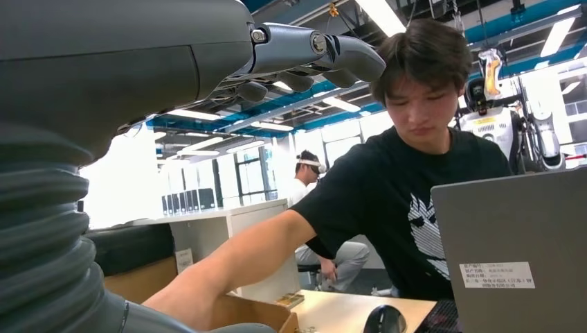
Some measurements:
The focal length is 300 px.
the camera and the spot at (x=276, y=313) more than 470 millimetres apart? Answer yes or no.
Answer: no
